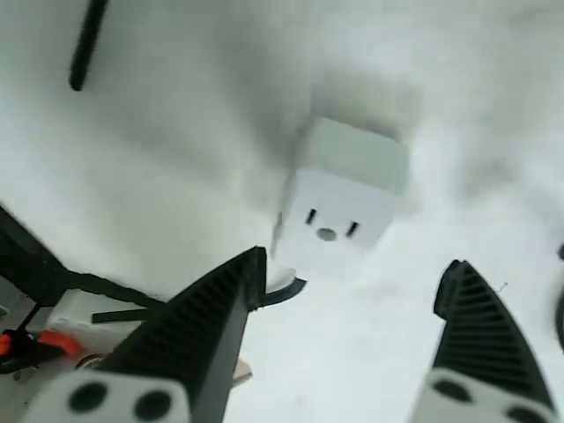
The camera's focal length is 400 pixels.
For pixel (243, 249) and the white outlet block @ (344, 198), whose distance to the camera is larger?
Pixel (243, 249)

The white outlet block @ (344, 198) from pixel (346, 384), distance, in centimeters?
14.8 centimeters

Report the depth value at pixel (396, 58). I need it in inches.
3.7 inches

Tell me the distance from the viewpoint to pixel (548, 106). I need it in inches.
3.7 inches

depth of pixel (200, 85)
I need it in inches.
4.4 inches

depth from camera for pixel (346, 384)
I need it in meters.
0.214 meters

